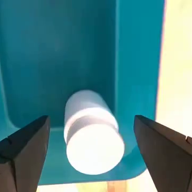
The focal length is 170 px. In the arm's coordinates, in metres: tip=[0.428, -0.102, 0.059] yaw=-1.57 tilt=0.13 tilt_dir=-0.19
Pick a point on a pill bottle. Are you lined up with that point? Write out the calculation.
Pill bottle: pixel (90, 133)
Spot straight below the gripper: (96, 124)
Offset right in the picture ≈ -0.004 m
Offset up in the picture ≈ -0.003 m
Picture right, in the arm's axes = (cos(yaw), sin(yaw)) = (cos(-1.57), sin(-1.57)) = (0.001, -1.000)
Picture up, in the arm's axes = (-sin(yaw), cos(yaw)) = (1.000, 0.001)
Move = offset right × picture right + offset up × picture up = -0.004 × (0.001, -1.000) + (-0.003) × (1.000, 0.001) = (-0.003, 0.004) m
New position = tip + move = (0.428, -0.102) + (-0.003, 0.004) = (0.425, -0.098) m
Distance to move = √((-0.003)² + 0.004²) = 0.005 m
Lined up (within 0.02 m)? 0.005 < 0.02, so yes
